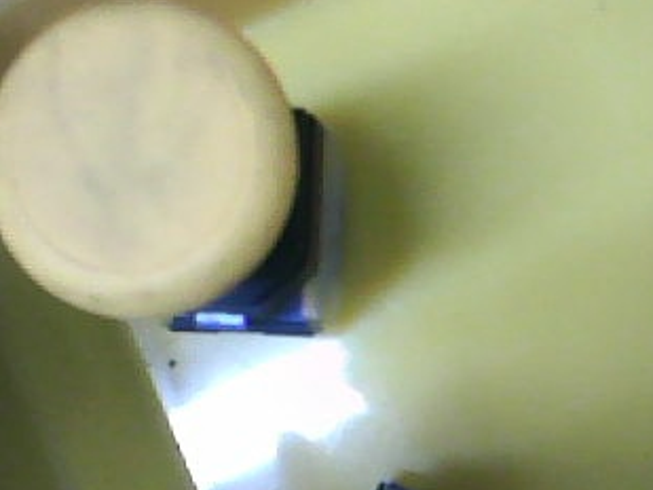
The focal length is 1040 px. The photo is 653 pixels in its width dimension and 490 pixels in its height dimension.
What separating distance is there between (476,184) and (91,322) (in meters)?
0.076

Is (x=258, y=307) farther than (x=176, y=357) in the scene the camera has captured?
No

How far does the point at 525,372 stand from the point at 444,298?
0.067 ft

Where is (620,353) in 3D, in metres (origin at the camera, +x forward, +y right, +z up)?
(0.190, 0.054, -0.020)

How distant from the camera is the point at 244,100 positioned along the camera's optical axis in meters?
0.125

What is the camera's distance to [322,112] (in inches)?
8.00

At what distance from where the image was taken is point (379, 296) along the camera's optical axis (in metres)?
0.197

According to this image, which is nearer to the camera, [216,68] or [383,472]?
[216,68]

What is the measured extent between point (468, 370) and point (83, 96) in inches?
3.77

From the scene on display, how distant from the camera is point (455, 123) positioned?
0.656ft

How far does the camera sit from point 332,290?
191mm

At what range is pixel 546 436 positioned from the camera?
19.0cm

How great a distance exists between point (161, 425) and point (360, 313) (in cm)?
4.3

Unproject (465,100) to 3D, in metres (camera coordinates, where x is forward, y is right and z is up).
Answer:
(0.200, 0.027, 0.028)

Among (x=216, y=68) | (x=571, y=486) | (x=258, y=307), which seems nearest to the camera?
(x=216, y=68)

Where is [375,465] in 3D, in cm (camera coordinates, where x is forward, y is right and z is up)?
(19.3, 0.9, -4.1)

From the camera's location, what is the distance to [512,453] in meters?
0.190

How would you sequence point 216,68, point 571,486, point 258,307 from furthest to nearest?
point 571,486, point 258,307, point 216,68

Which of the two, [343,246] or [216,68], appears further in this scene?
[343,246]

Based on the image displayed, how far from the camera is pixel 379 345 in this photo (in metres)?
0.196

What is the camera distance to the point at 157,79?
126 mm

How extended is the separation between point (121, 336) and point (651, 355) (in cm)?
9.9

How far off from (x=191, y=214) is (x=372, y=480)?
3.43 inches
